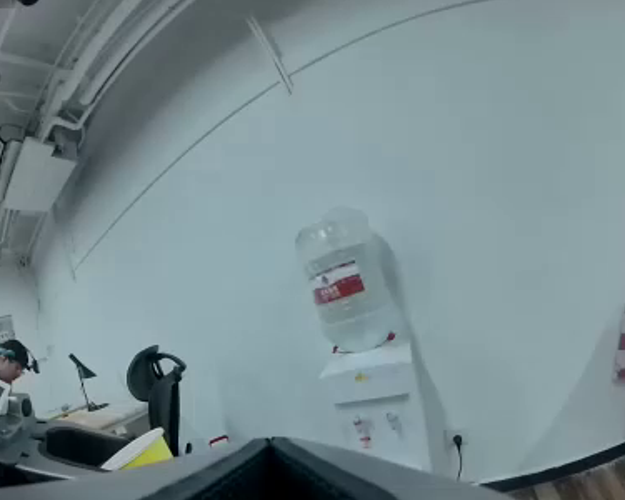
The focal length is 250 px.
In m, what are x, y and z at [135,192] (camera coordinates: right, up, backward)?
(-1.137, 0.429, -1.441)

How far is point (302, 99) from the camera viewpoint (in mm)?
1088

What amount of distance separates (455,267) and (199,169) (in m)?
1.26

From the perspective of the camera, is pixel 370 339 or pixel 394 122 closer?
pixel 370 339

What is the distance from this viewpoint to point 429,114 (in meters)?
0.91

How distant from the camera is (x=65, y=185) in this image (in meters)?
1.81

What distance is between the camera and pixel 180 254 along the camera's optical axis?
1.26 meters

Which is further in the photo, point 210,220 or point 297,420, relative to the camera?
point 210,220

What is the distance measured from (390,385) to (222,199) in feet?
3.50

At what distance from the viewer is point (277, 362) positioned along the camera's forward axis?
1.04 metres

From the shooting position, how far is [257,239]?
1111 mm

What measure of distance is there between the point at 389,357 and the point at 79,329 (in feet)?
8.72

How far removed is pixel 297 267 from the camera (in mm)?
1040

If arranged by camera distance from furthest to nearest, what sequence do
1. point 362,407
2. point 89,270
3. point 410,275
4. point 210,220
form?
point 89,270, point 210,220, point 410,275, point 362,407

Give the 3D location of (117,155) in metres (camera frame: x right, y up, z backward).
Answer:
(-1.405, 0.777, -1.557)

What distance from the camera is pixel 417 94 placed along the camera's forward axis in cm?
92.9

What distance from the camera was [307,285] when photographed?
1.02m

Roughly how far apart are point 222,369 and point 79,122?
182.3 centimetres

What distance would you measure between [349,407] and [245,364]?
0.61 metres

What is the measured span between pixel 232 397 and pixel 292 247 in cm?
83.3

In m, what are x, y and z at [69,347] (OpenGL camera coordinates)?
(-2.565, -0.909, -1.791)

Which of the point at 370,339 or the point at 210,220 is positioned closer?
the point at 370,339

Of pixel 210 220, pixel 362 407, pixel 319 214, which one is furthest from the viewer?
pixel 210 220
